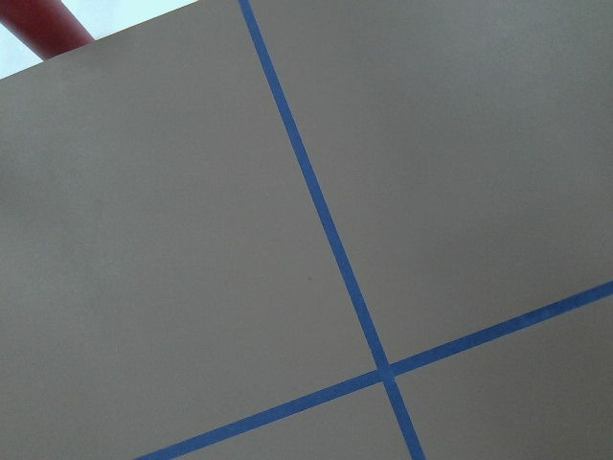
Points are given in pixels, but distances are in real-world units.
1. distance point <36, 226> and point <91, 357>
5 inches
2. So is point <91, 357> further from the camera than 7.4 inches, would you say? Yes or no?
yes
3. Measure the straight-line distance from point <211, 158> to point <445, 342>.
10 inches
4. So which is further, point <190, 76> or point <562, 424>?
point <190, 76>
